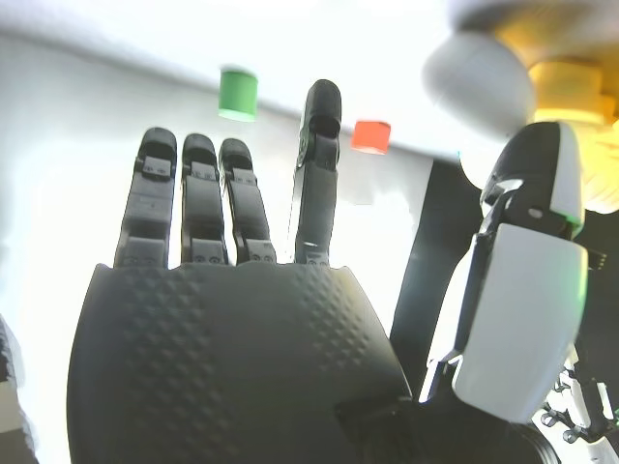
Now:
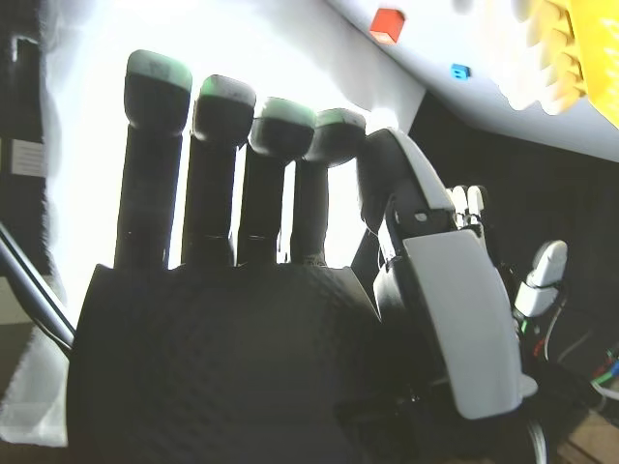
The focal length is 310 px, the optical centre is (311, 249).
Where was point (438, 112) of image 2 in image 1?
[454, 178]
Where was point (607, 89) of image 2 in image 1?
out of view
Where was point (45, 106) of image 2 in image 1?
[3, 335]
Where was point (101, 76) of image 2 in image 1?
[54, 288]
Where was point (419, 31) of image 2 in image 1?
[410, 131]
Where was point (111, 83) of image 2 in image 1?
[68, 291]
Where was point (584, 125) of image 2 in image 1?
out of view
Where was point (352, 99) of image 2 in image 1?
[351, 202]
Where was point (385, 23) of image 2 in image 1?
[368, 136]
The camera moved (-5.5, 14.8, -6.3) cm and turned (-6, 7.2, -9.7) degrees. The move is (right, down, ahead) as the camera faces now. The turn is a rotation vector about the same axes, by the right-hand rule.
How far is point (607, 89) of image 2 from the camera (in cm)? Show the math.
Match in image 1: out of view, so can't triangulate
Depth by eye ≈ 29.2 cm
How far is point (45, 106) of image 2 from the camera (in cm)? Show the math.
Match in image 1: (3, 335)
Lens distortion: too large to triangulate
Depth by eye ≈ 29.8 cm
